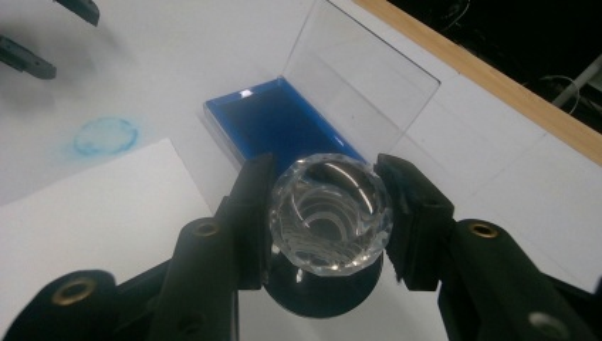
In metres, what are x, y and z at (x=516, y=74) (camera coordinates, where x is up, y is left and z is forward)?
(0.497, -1.120, 1.589)

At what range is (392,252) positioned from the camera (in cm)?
8.9

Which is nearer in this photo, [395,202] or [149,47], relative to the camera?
[395,202]

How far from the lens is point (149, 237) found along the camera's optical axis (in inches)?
8.35

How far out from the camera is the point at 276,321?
19.0 centimetres

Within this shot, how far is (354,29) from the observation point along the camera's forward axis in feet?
0.835

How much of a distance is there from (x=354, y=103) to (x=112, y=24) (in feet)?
0.988

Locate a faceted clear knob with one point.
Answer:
(330, 213)

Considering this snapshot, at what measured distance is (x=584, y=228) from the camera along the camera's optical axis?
0.875 ft

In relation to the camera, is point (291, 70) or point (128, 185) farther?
point (291, 70)

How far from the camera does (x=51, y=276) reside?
190 mm

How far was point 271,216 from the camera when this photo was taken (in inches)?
3.41

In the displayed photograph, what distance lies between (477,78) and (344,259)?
17.20 inches

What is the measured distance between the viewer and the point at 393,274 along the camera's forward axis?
21.8cm

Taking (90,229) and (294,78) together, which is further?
(294,78)

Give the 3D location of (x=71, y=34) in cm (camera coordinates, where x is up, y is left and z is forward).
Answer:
(15.0, 25.3, 33.9)

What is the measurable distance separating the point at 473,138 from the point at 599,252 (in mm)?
137

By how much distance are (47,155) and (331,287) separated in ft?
0.854
